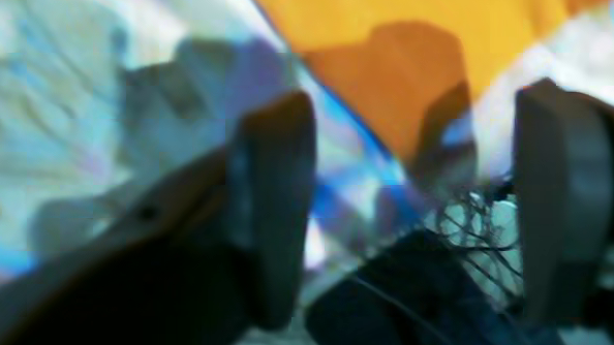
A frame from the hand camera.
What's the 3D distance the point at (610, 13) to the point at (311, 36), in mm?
Roughly 86 mm.
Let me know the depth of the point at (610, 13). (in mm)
It's roughly 147 mm from the lens.
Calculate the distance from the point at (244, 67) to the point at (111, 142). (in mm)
37 mm or so.
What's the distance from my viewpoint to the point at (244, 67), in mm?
The depth is 145 mm.
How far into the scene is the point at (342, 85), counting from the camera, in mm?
The point at (342, 85) sits about 148 mm away.
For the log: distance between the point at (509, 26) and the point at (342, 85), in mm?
That's roughly 49 mm.
